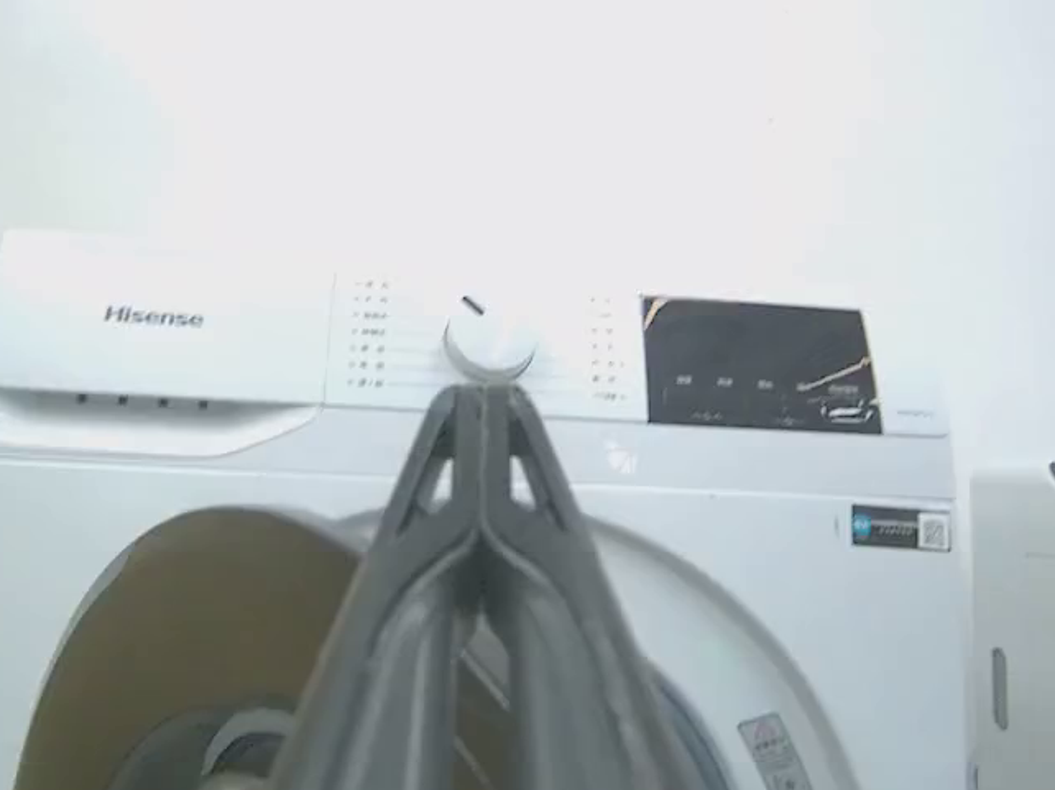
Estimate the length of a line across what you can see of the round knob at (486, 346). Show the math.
True size ~ 5.4 cm
Opposite edges: (448, 327), (527, 366)
Size in pixels = sqrt((527 - 448)**2 + (366 - 327)**2) = 88 px
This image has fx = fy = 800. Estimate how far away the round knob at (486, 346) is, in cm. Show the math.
Distance = focal length * true size / size in pixels = 800 * 5.4 / 88 = 49.1 cm
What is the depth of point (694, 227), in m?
0.963
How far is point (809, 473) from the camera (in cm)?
50.2
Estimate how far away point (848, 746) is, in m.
0.466
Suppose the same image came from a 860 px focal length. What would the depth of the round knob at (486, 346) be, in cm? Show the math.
Distance = focal length * true size / size in pixels = 860 * 5.4 / 88 = 52.8 cm
